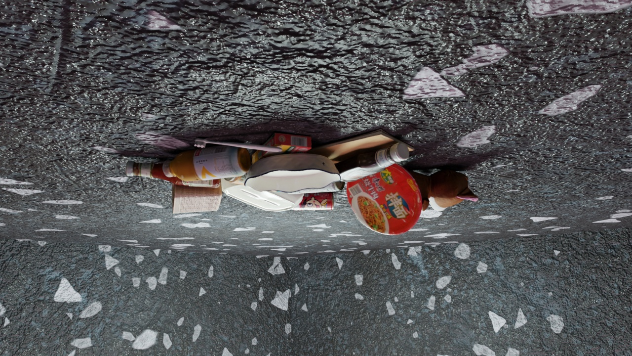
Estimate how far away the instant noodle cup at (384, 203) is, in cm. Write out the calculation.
Opposite edges: (355, 215), (419, 189)
Real span across the view ≈ 16.5 cm
Span in the image = √((419 - 355)² + (215 - 189)²) = 69 px
Focal length ≈ 450 px
Distance from the camera = focal length × real span / span in the image = 450 × 16.5 / 69 = 107.6 cm
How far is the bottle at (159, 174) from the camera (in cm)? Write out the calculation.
Opposite edges: (125, 166), (220, 183)
Real span across the view ≈ 21.7 cm
Span in the image = √((220 - 125)² + (183 - 166)²) = 97 px
Distance from the camera = focal length × real span / span in the image = 450 × 21.7 / 97 = 100.7 cm
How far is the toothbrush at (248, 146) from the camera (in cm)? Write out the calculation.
Opposite edges: (194, 142), (281, 148)
Real span across the view ≈ 16.9 cm
Span in the image = √((281 - 194)² + (148 - 142)²) = 87 px
Distance from the camera = focal length × real span / span in the image = 450 × 16.9 / 87 = 87.4 cm
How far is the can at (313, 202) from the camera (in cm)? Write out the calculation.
Opposite edges: (292, 209), (333, 207)
Real span across the view ≈ 12.5 cm
Span in the image = √((333 - 292)² + (209 - 207)²) = 41 px
Distance from the camera = focal length × real span / span in the image = 450 × 12.5 / 41 = 137.2 cm
